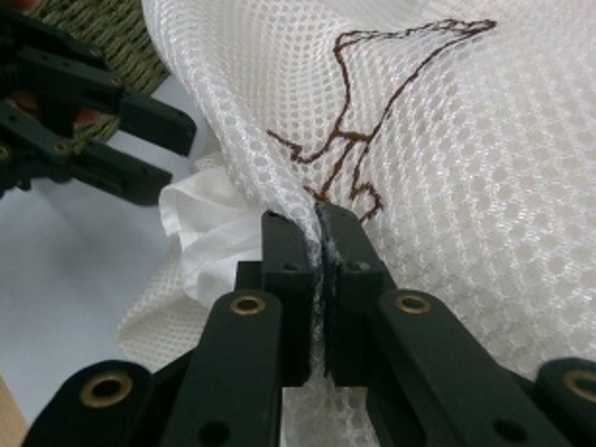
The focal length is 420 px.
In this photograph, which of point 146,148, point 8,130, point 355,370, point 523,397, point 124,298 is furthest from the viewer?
point 146,148

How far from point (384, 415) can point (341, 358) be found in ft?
0.04

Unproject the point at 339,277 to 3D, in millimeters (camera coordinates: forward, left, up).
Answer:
(79, -8, -10)

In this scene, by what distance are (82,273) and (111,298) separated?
38mm

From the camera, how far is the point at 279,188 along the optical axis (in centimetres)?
10.4

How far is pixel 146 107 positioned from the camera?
0.22 m

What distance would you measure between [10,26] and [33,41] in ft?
0.04

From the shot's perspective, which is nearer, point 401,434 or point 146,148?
point 401,434

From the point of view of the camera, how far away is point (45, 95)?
20.0cm

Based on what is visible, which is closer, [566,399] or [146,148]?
[566,399]

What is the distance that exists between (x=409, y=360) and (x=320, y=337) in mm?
30

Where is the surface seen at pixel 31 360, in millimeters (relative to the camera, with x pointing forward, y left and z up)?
(270, 177, -91)

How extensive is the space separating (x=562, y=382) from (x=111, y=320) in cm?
26.6

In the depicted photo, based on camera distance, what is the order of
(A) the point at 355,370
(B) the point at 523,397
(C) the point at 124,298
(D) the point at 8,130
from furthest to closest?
(C) the point at 124,298 > (D) the point at 8,130 > (A) the point at 355,370 > (B) the point at 523,397

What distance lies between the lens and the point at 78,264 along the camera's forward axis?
0.30 m

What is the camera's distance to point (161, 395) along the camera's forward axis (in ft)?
0.20

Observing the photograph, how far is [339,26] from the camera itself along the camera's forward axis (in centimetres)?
20.6

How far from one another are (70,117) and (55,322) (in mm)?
149

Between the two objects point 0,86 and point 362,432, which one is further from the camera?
point 0,86

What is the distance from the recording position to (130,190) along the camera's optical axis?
8.21 inches

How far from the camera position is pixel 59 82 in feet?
0.65

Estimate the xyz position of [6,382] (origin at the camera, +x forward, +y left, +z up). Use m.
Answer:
(0.267, 0.192, -0.105)

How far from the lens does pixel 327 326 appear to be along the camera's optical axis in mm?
86
